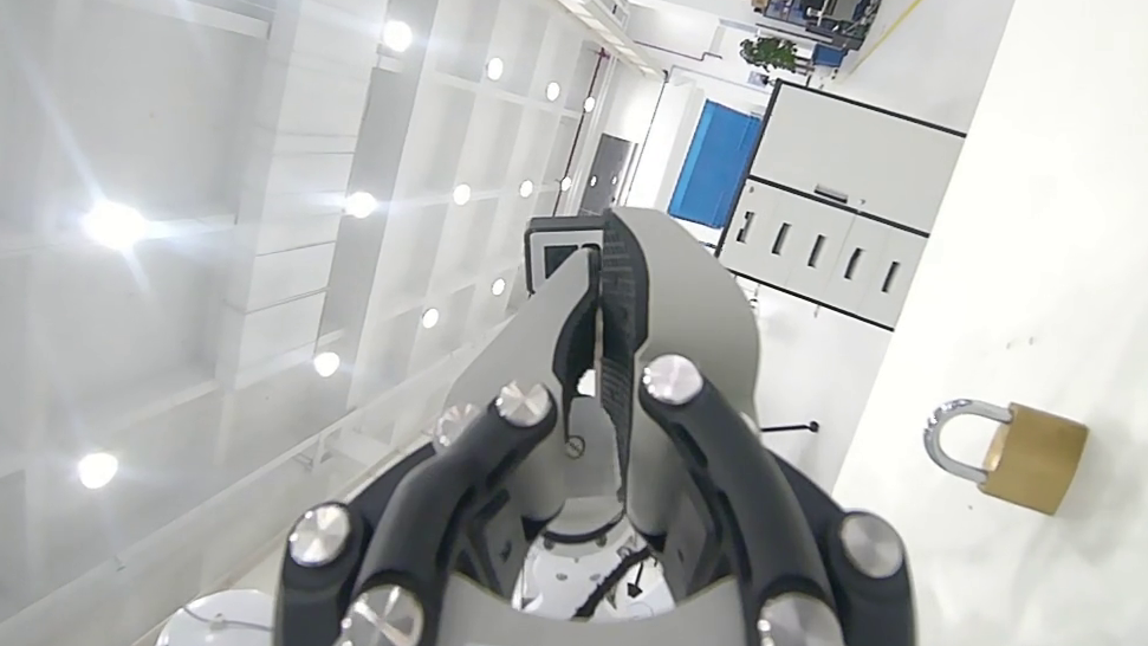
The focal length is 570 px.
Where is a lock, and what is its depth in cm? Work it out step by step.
Location: (1013, 452)
Edge pixels: (987, 494), (1015, 403)
Apparent size = sqrt((1015 - 987)**2 + (494 - 403)**2) = 95 px
Actual size ~ 4.3 cm
Depth = focal length * actual size / apparent size = 570 * 4.3 / 95 = 25.8 cm
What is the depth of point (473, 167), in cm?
536.3
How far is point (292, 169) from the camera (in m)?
3.51
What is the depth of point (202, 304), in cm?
331.6
